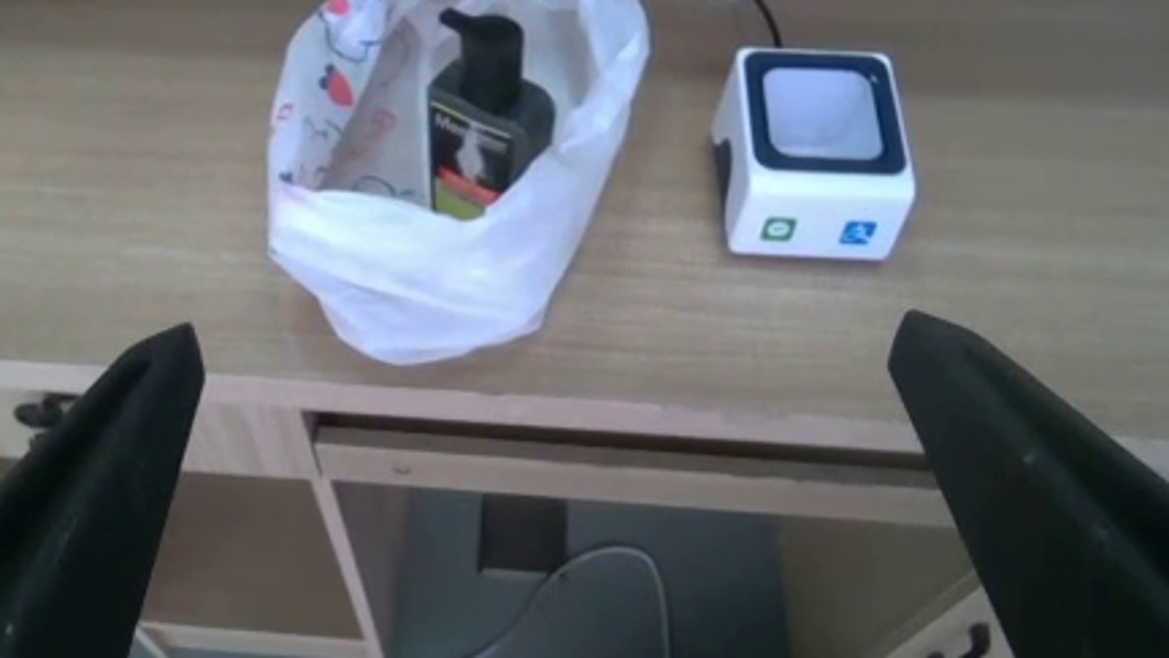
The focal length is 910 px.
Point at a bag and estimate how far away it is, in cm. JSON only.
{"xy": [434, 285], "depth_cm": 44.6}
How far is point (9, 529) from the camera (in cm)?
9.3
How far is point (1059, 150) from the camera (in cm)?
58.5
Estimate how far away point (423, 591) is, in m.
1.156
